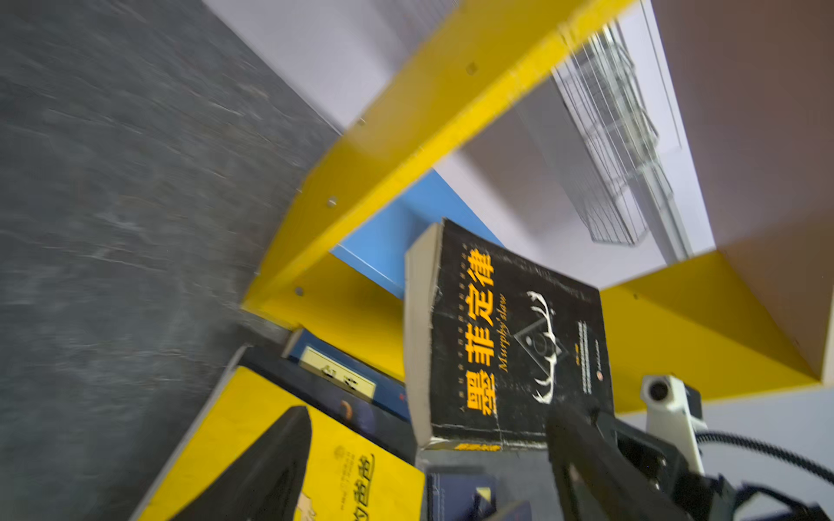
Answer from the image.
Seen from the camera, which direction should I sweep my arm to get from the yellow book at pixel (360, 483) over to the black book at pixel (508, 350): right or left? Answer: Right
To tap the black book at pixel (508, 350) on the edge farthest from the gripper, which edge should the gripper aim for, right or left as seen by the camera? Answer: Right
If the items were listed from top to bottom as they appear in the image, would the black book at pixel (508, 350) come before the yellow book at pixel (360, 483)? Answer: Yes
